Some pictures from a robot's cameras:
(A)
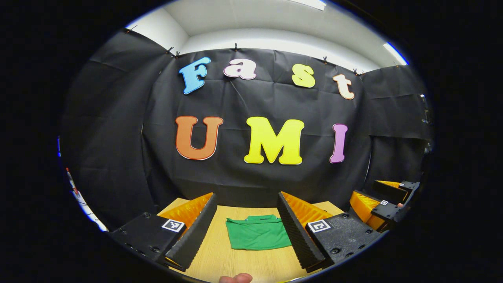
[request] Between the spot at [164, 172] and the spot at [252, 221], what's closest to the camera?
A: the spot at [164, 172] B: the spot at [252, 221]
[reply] B
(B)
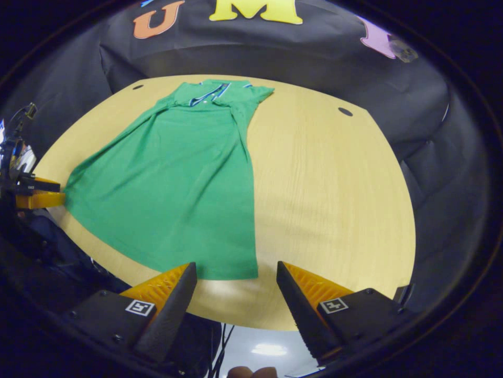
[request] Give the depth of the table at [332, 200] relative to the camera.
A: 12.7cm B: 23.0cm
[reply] B
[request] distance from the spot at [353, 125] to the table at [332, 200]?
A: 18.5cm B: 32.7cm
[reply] B
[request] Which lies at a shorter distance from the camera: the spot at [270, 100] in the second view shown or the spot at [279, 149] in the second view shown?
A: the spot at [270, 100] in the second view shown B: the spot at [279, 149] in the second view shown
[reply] B
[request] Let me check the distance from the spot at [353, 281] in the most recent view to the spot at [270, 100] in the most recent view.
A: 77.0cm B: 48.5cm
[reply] B
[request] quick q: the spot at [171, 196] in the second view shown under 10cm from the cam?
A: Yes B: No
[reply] B
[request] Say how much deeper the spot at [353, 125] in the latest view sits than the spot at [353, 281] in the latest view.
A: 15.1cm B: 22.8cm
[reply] B
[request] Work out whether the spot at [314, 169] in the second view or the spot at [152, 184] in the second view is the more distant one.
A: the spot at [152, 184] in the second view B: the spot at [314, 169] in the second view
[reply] B
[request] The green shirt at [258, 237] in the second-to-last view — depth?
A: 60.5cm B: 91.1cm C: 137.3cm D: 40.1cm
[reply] D
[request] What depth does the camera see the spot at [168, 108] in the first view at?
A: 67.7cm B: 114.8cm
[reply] A
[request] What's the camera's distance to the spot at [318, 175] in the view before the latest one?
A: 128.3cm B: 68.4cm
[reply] B
